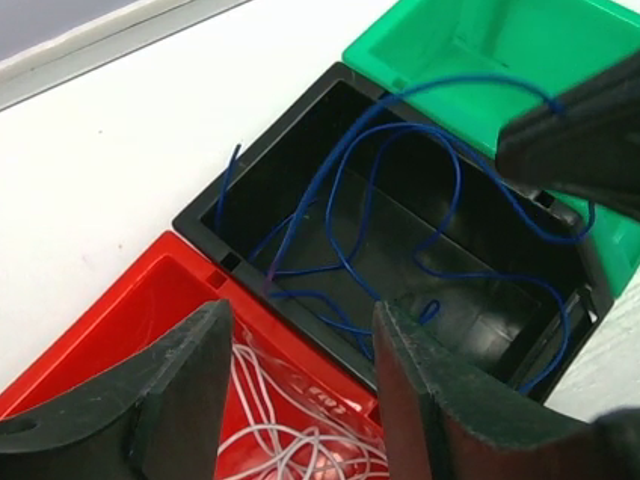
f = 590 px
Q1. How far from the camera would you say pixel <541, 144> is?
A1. I'd say 16.1 cm.

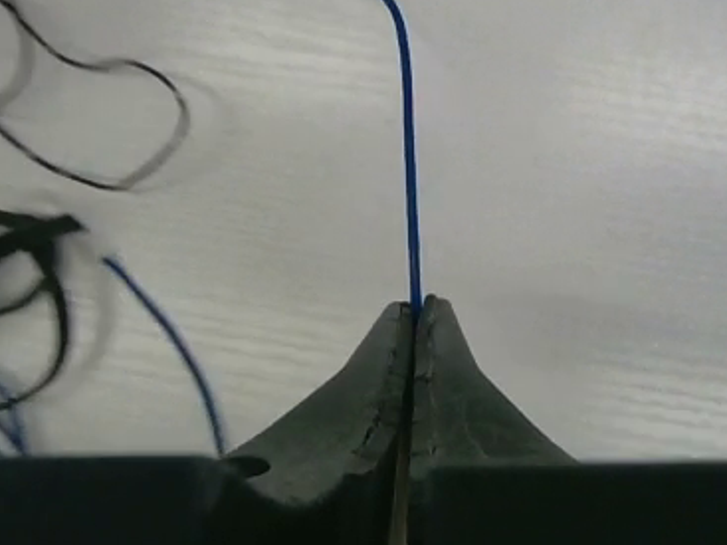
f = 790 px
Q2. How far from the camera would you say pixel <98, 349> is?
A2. I'd say 24.1 cm.

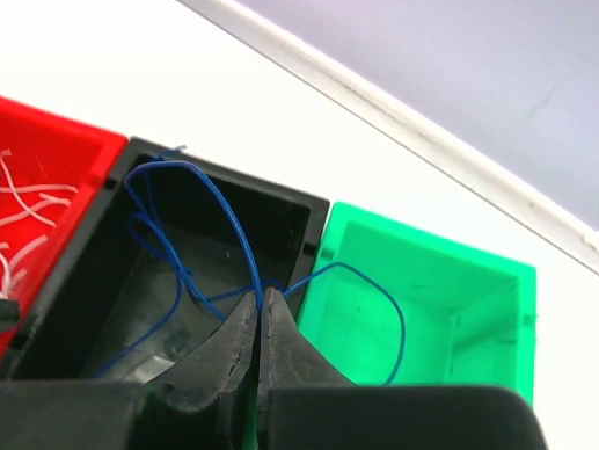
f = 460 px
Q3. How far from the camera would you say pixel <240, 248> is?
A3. I'd say 31.7 cm.

